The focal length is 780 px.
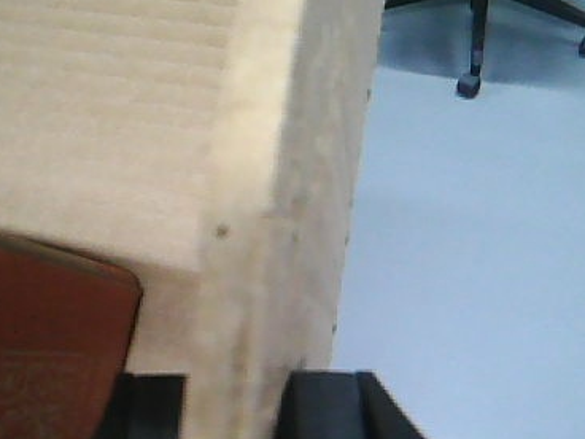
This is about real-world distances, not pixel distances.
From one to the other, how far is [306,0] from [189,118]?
19.6cm

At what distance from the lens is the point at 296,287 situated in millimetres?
106

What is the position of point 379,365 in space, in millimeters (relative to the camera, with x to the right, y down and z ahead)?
(142, 240, 1310)

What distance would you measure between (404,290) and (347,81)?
123.9 cm

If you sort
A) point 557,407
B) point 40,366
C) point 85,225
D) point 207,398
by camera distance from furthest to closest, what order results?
point 557,407, point 85,225, point 40,366, point 207,398

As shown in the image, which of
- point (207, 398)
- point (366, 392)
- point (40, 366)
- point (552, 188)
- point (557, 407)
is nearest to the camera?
point (207, 398)

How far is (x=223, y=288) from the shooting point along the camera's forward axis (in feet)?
0.272

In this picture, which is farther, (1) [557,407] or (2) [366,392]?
(1) [557,407]

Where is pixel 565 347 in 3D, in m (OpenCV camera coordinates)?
(0.432, 0.204, 1.292)

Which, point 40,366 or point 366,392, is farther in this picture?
point 40,366

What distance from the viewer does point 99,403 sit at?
25.5 centimetres

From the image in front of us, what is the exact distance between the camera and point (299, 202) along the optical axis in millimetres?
101

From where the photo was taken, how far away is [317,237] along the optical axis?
0.127 m

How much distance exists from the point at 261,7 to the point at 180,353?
0.204 m

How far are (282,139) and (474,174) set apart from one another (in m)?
1.467

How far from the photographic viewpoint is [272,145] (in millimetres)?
86

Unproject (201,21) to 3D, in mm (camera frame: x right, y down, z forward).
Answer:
(-34, -74, 293)

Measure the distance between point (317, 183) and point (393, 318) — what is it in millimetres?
1238

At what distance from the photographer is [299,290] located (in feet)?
0.363

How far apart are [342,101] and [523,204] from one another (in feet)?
4.536

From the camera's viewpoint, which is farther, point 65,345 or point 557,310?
point 557,310

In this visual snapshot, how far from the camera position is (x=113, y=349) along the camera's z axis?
25.4 cm

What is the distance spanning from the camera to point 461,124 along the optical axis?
1592 millimetres
